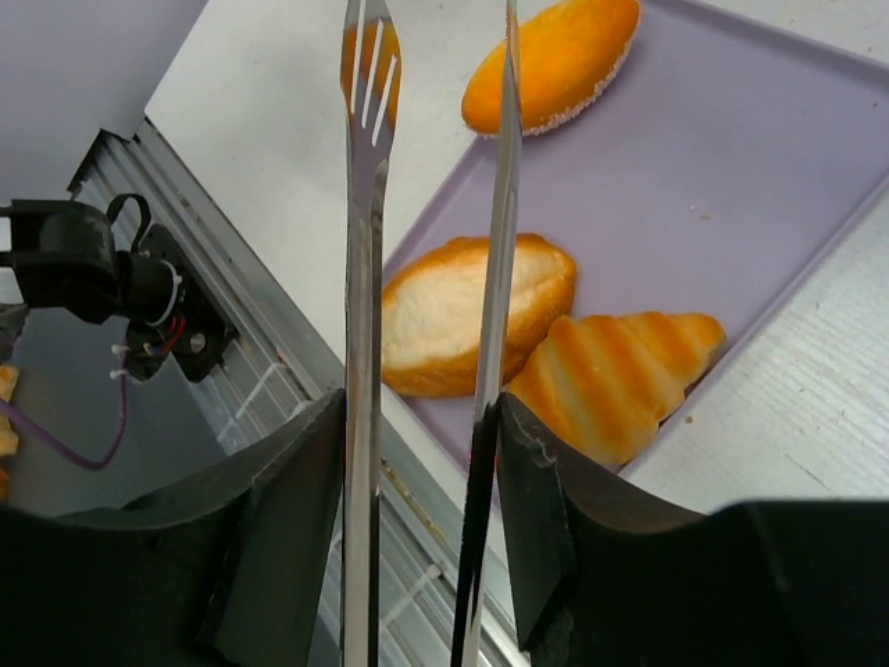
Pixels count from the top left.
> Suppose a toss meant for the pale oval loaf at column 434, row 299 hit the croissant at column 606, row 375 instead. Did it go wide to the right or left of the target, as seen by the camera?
Right
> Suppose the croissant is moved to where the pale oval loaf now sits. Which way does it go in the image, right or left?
Left
